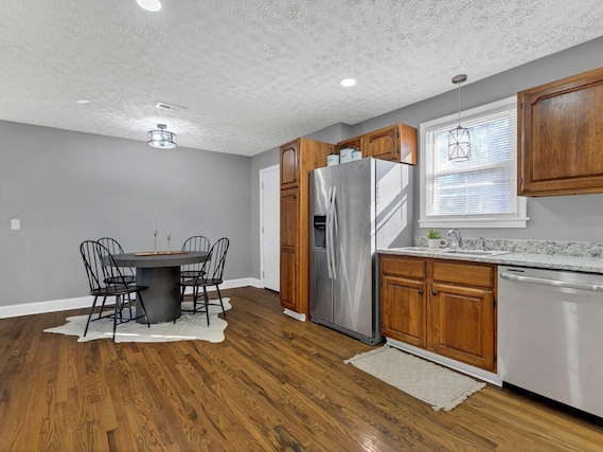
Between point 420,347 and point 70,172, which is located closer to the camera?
point 420,347

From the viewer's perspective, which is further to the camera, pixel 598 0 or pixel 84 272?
pixel 84 272

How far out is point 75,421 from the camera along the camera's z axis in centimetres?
192

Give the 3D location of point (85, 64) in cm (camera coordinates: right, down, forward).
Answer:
(-184, -138, 273)

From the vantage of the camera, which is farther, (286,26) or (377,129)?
(377,129)

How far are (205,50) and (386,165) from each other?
198 cm

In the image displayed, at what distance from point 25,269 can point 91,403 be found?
3214 mm

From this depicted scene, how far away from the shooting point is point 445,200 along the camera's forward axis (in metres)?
3.42

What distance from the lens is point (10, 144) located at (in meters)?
4.19

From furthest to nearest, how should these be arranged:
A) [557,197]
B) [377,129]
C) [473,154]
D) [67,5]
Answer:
[377,129], [473,154], [557,197], [67,5]

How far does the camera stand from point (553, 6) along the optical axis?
2087 mm

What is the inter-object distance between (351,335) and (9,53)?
154 inches

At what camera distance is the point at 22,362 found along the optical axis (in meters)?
2.75

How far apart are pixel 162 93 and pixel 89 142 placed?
216 cm

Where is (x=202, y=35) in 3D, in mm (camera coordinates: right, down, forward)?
(-720, -1392, 2351)

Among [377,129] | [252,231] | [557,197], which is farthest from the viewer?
[252,231]

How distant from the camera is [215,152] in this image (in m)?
5.91

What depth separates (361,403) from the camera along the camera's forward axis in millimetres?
2139

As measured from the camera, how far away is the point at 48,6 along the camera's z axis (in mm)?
2023

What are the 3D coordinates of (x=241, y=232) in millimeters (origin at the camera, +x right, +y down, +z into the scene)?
(-1162, 123, 6198)

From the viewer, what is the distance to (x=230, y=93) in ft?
11.1

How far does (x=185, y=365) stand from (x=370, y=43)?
9.79 feet

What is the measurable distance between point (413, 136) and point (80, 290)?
195 inches
